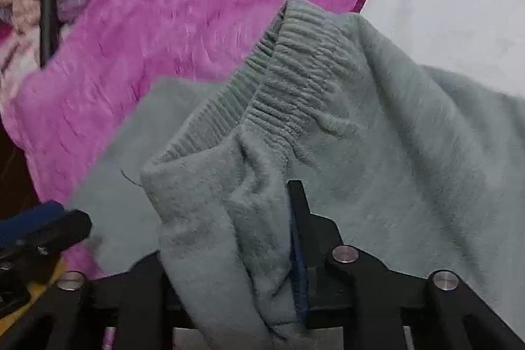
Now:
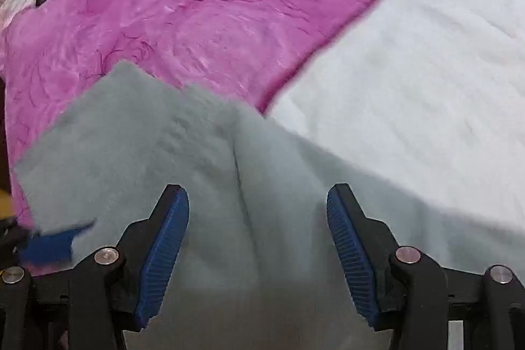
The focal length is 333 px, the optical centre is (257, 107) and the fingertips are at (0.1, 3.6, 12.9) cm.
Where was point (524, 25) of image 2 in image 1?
out of view
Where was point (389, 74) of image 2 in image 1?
[418, 19]
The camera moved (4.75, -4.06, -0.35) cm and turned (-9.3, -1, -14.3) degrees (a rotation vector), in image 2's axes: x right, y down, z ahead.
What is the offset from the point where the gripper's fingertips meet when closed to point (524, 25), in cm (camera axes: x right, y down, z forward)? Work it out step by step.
Same point in image 1: out of view, so can't triangulate
Depth by eye ≈ 18.3 cm
Right of the camera ≈ 19.9 cm
Down from the camera ≈ -6.2 cm
From the fingertips = (right, down, depth) - fingertips = (19.9, -6.2, 18.3) - (0.1, 3.6, 12.9) = (19.8, -9.8, 5.4) cm
If I closed now, would that point be between the fingertips? no
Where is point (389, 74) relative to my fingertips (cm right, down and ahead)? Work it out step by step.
Same point in image 1: (418, 19)
Lens distortion: too large to triangulate
Depth by eye ≈ 18.9 cm
Right of the camera ≈ 7.9 cm
Down from the camera ≈ -2.0 cm
From the fingertips = (right, down, depth) - fingertips = (7.9, -2.0, 18.9) - (0.1, 3.6, 12.9) = (7.8, -5.6, 6.0) cm
If I closed now, would that point be between the fingertips? no
